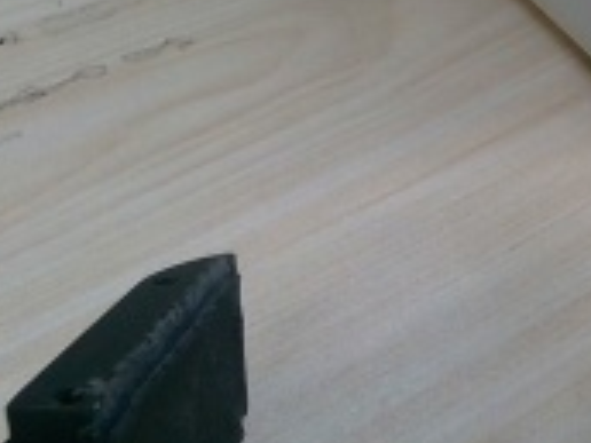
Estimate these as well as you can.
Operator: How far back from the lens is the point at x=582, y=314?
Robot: 0.147 metres.
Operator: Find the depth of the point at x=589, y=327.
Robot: 0.145 metres.
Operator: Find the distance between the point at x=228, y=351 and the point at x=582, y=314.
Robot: 0.084 metres.
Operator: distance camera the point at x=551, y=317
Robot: 0.147 metres.
